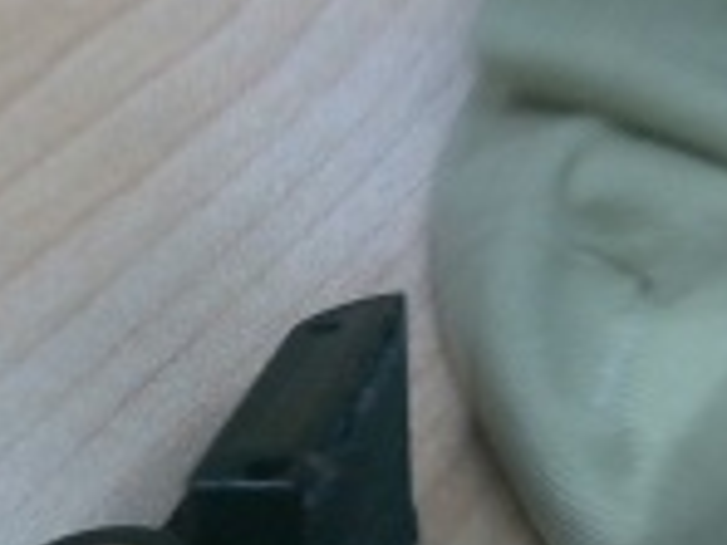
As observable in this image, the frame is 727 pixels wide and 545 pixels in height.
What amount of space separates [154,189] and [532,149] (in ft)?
0.146

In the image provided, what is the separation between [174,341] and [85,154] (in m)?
0.027

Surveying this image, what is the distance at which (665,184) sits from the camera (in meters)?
0.110

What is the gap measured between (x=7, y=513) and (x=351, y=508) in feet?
0.176

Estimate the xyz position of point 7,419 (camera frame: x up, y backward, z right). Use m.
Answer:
(-0.016, -0.120, -0.037)

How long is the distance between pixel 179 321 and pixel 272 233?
15mm

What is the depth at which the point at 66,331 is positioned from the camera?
124mm

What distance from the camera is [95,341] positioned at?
124 millimetres

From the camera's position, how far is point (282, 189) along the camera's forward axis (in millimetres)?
132

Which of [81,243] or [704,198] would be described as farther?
[81,243]

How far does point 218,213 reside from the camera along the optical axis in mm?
130

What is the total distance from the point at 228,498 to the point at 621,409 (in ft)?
0.162

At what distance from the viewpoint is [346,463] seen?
7.5 centimetres

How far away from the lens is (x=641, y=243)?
4.52 inches

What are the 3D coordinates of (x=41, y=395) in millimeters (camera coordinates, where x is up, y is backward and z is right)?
(-13, -121, -34)

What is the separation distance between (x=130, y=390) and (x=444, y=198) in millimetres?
42

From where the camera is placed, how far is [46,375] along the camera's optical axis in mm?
122

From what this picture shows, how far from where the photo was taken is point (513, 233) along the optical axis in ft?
0.385

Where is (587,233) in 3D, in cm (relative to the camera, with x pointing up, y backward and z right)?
(0.5, -11.9, 2.5)
